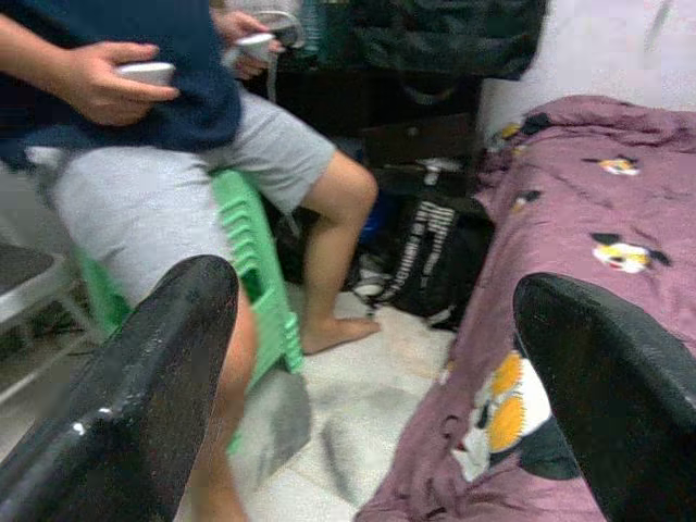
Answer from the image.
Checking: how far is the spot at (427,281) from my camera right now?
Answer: approximately 117.9 centimeters
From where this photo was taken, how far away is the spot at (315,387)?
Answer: approximately 109.5 centimeters
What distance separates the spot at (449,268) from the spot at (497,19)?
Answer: approximately 58.3 centimeters
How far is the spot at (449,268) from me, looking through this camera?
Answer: approximately 115.8 centimeters
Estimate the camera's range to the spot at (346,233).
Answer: approximately 95.3 centimeters
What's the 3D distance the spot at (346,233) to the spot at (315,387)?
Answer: approximately 40.7 centimeters
